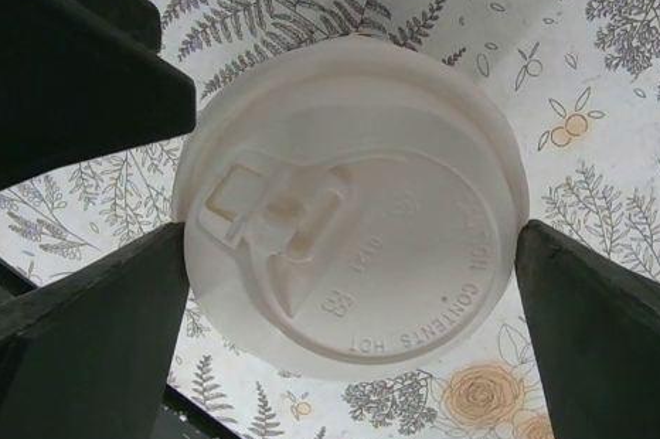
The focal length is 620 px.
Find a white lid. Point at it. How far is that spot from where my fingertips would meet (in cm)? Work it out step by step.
Where the fingertips would meet: at (350, 225), depth ≈ 14.9 cm
White lid: at (350, 186), depth ≈ 13.8 cm
Ahead = object depth − fingertip depth = 13.8 − 14.9 = -1.1 cm
Right of the fingertips ≈ 0.0 cm
Down from the fingertips ≈ -1.0 cm
Total distance = √(ahead² + right² + down²) = √((-1.1)² + 0.0² + (-1.0)²) = 1.5 cm
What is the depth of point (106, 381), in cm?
10.1
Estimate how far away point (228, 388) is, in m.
0.31
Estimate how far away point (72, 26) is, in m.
0.10
